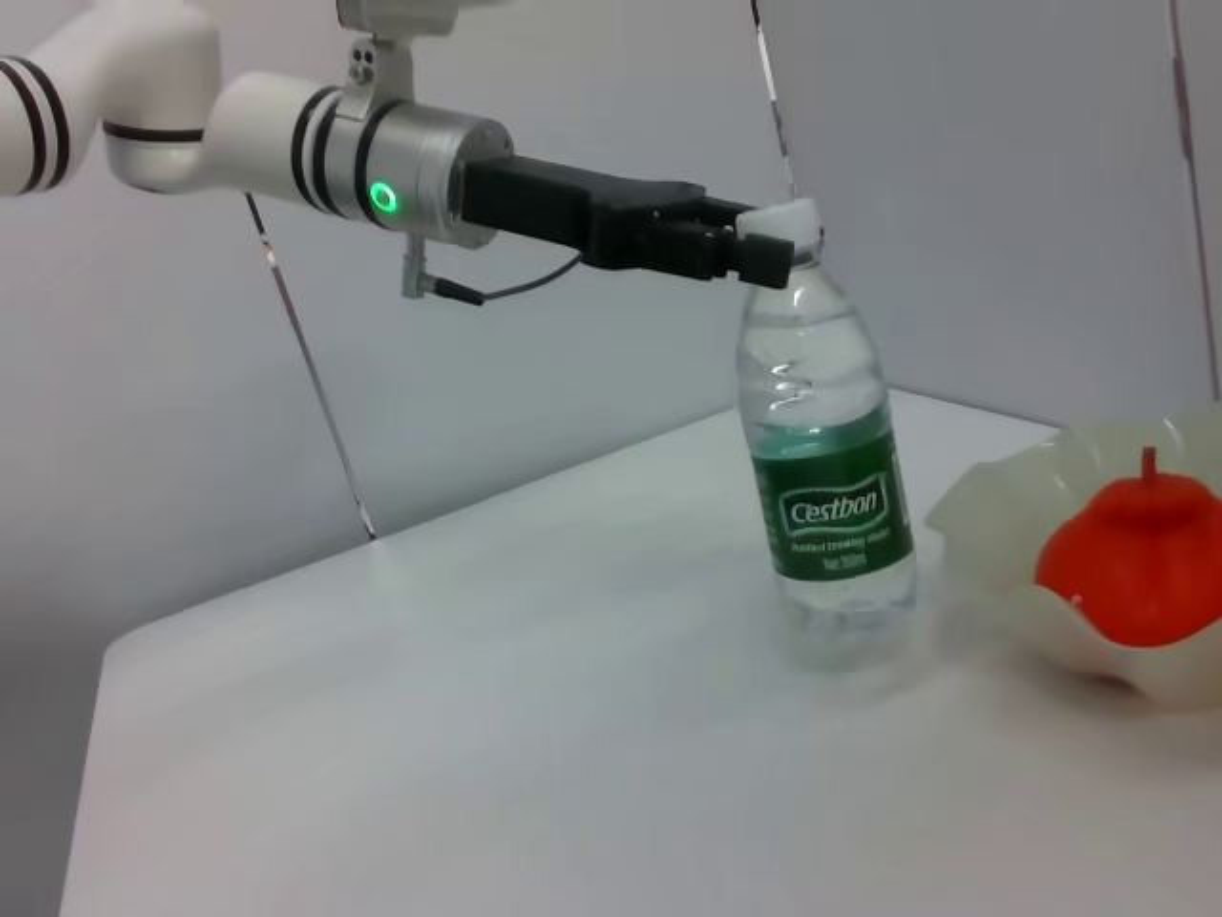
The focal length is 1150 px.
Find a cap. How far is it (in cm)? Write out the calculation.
Position in the image: (795, 220)
Opposite edges: (737, 223), (820, 223)
Apparent size = 820 - 737 = 83 px
Real size ≈ 3.3 cm
Distance from the camera = focal length × real size / apparent size = 1150 × 3.3 / 83 = 45.7 cm
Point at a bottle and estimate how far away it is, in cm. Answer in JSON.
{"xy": [812, 390], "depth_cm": 47.1}
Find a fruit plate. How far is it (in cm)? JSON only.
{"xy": [1003, 511], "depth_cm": 54.2}
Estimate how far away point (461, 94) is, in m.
0.846
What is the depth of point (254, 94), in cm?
52.3
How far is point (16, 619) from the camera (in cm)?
82.4
